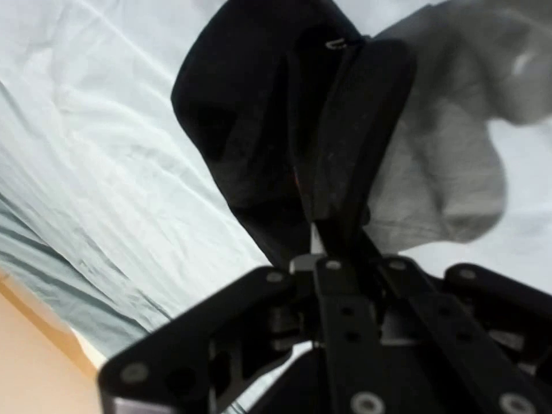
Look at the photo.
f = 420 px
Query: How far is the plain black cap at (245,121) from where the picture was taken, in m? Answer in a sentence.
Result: It's about 0.215 metres away.
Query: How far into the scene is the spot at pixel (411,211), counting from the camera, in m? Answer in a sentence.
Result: It's roughly 0.282 metres from the lens.
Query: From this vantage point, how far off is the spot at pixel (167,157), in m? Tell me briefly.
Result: Roughly 0.448 metres.
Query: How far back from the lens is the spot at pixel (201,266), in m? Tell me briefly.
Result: Approximately 0.597 metres.
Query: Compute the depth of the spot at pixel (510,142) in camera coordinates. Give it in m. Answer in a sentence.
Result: Its depth is about 0.215 metres.
